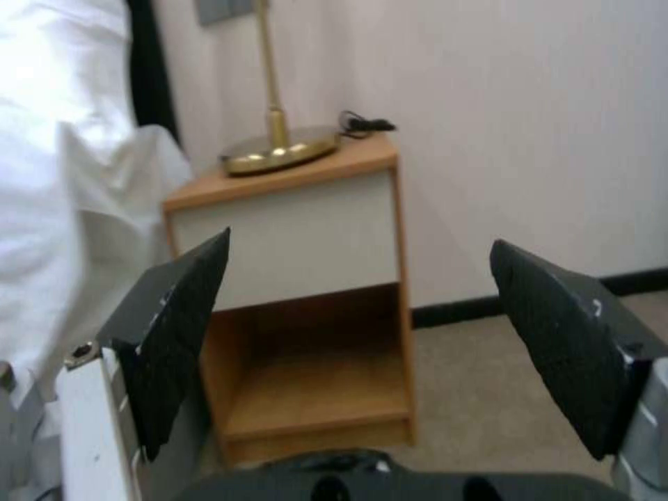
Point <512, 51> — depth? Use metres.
0.781 m

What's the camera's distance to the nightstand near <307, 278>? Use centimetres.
58.8 cm

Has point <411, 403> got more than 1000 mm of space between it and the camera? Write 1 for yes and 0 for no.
0

